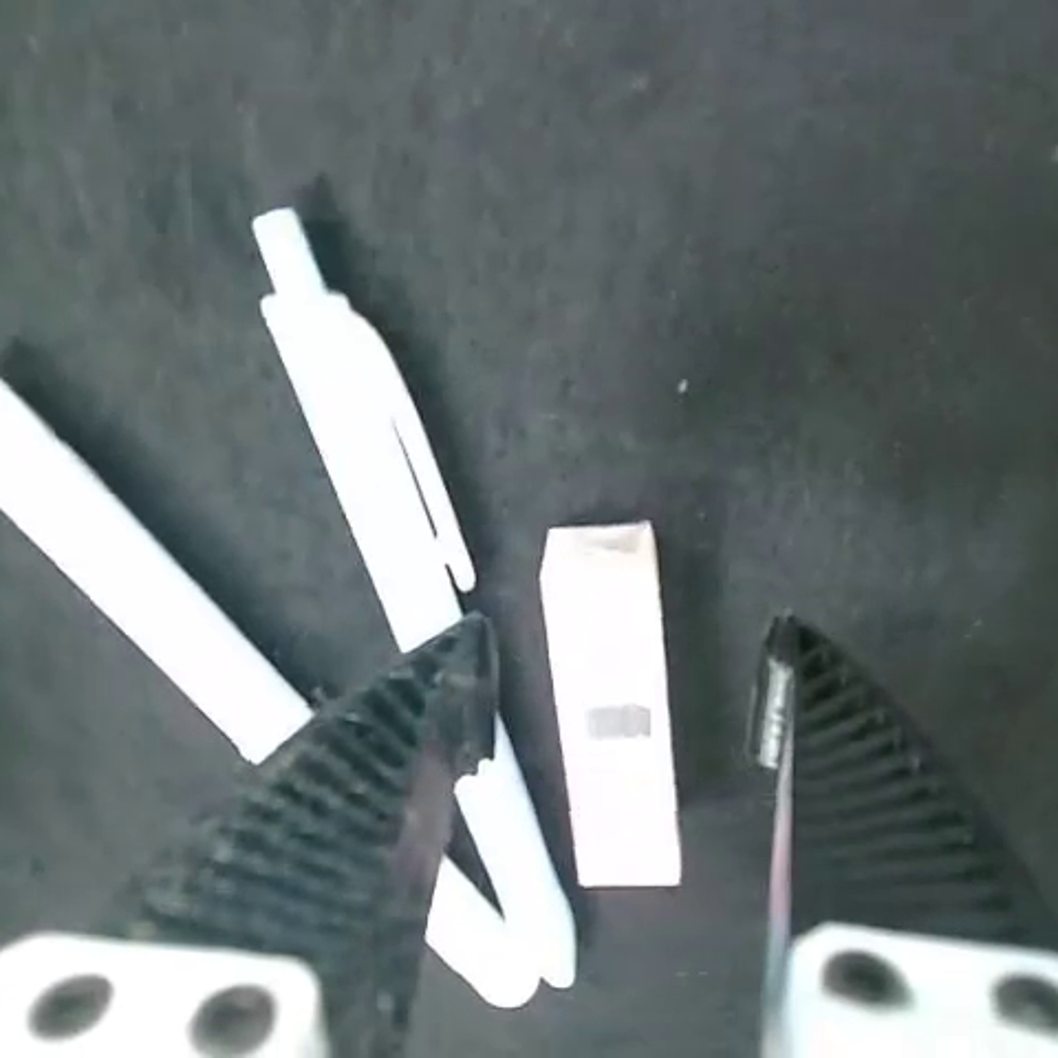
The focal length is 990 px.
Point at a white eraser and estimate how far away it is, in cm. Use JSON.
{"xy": [613, 730], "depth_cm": 15.0}
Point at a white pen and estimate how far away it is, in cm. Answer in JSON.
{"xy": [347, 433], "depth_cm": 14.2}
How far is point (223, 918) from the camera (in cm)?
8.5
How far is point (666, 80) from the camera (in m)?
0.126
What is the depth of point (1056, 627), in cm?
15.7
